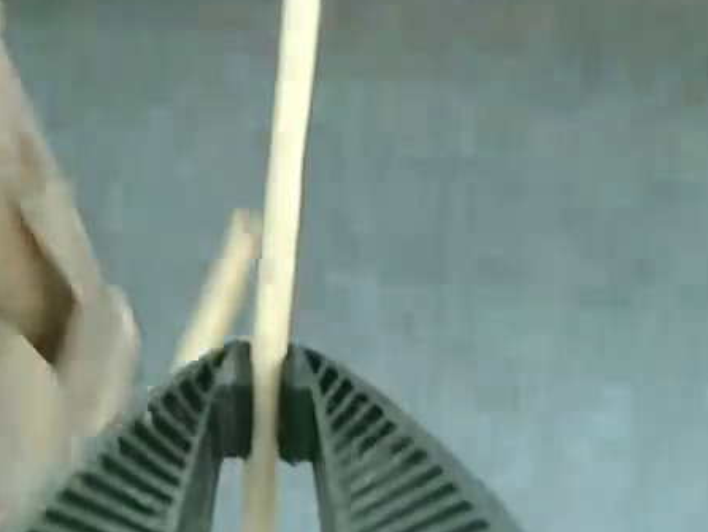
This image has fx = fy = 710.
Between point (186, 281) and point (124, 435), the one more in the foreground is point (124, 435).
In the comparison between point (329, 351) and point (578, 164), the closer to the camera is point (329, 351).
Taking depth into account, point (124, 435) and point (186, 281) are 7.8 inches apart.
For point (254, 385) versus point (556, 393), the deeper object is point (556, 393).
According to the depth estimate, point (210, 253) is 11.8 inches from the camera.
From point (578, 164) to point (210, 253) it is 6.9 inches.
